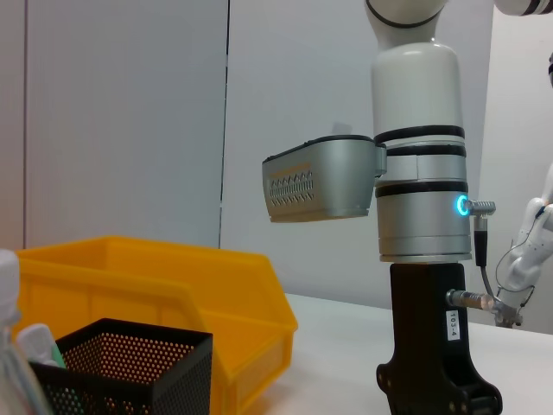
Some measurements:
- Which sits closer to the camera, pixel x=511, y=110 or pixel x=213, y=165, in this frame?
A) pixel x=511, y=110
B) pixel x=213, y=165
- B
- What depth does the camera see pixel x=352, y=397 at?
A) 273 mm
B) 153 mm
C) 486 mm
- C
- What is the depth separation between pixel x=134, y=15 and pixel x=496, y=116, the farther of the two?
A) 813 mm
B) 1752 mm
- B
- Tell me how far into the scene pixel x=323, y=271 sits, measured from the camera.
A) 548 mm
B) 351 mm
C) 854 mm
D) 1331 mm
- C
- For this image, determine the depth of pixel x=357, y=307.
A) 3409 mm
B) 2095 mm
C) 1288 mm
D) 792 mm
- D
- Measure pixel x=496, y=116 to pixel x=352, y=397, straight line.
A) 2210 mm
B) 755 mm
C) 1545 mm
D) 1080 mm
- A
